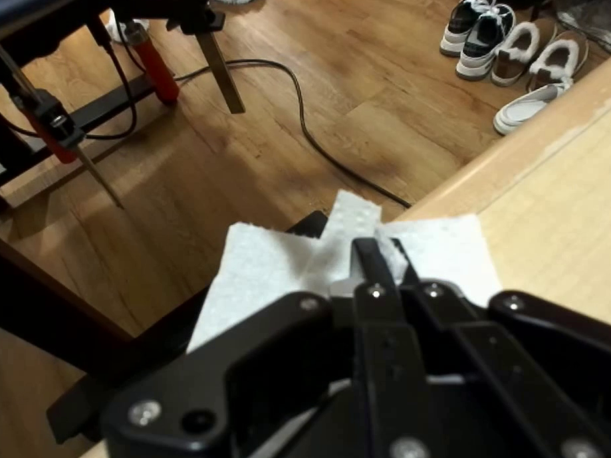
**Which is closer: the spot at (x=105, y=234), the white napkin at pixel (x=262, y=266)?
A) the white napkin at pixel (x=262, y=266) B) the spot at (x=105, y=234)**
A

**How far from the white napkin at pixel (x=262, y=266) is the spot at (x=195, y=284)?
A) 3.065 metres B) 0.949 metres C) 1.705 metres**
B

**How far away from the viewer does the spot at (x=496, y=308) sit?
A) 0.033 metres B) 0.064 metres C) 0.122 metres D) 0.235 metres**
C

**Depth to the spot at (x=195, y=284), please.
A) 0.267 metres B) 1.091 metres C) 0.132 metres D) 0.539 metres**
B

